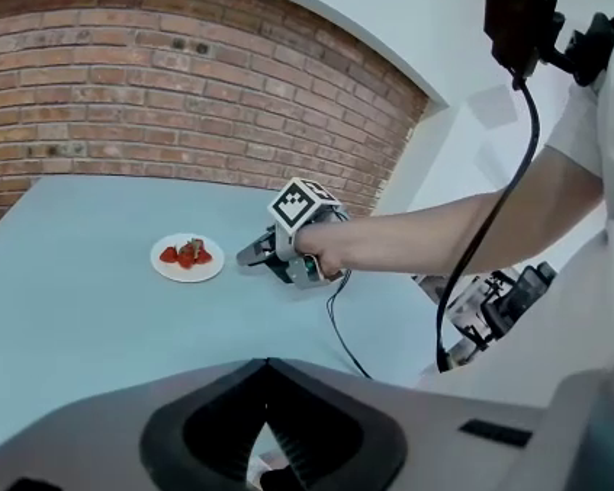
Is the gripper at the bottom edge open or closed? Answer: It looks partly open
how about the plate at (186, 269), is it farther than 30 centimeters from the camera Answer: yes
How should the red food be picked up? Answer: Grip it gently so that it doesn't get squashed.
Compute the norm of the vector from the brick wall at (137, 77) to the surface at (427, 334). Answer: About 110.4 centimeters.
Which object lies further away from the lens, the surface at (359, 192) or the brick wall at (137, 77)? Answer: The surface at (359, 192) sits farther back.
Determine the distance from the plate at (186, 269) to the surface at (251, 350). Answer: Around 20.2 centimeters.
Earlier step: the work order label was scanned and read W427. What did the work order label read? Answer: W427
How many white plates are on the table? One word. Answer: One
